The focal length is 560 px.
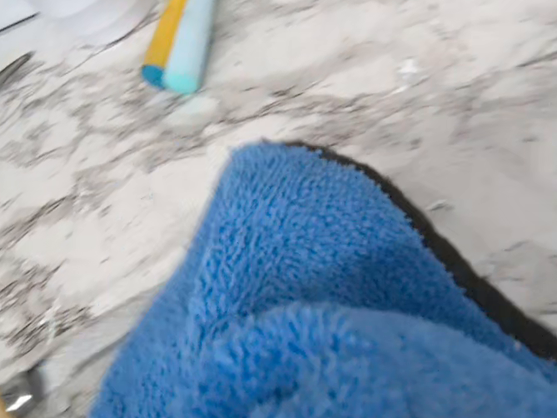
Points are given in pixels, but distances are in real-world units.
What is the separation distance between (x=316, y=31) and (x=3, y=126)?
0.959 feet

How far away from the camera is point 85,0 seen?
432 mm

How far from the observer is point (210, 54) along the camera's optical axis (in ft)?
1.372

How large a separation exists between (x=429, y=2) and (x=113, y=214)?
241 mm

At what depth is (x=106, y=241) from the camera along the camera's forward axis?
365 millimetres

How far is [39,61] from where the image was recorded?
20.26 inches

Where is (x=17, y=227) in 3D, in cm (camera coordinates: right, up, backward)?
(-19.6, -1.3, -41.1)

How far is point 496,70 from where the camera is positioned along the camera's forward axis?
31.0 cm

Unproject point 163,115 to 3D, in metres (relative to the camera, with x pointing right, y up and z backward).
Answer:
(-0.084, 0.063, -0.405)

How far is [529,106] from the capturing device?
0.291m

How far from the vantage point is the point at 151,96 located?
1.380 feet

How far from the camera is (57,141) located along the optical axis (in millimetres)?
443

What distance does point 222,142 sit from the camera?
367mm

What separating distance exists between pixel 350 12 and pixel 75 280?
24.6 centimetres

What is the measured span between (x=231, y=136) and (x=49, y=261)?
14.9 centimetres

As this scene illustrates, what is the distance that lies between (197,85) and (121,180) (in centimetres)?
8.2

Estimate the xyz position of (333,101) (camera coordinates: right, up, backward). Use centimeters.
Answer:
(3.3, 6.2, -34.6)
